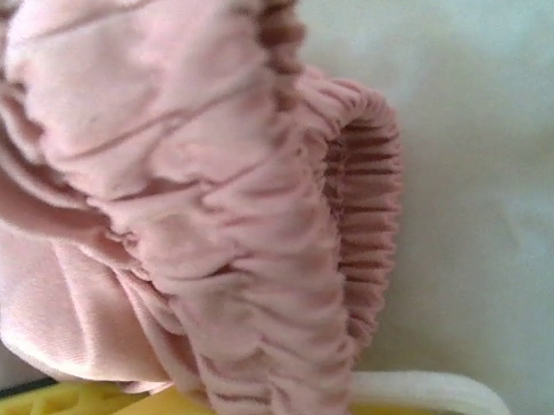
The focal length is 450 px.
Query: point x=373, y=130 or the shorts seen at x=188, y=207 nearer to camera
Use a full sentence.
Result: Between point x=373, y=130 and the shorts seen at x=188, y=207, the one that comes first in depth is the shorts seen at x=188, y=207.
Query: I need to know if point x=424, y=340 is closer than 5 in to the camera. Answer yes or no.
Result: yes
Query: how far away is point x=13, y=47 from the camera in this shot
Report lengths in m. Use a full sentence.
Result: Point x=13, y=47 has a depth from the camera of 0.054 m.
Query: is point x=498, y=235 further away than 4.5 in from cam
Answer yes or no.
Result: no
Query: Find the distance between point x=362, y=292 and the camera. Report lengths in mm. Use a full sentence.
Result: Seen from the camera, point x=362, y=292 lies at a depth of 86 mm.
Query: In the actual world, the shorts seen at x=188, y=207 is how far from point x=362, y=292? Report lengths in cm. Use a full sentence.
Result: Measured in 3D, the distance from the shorts seen at x=188, y=207 to point x=362, y=292 is 4.2 cm.
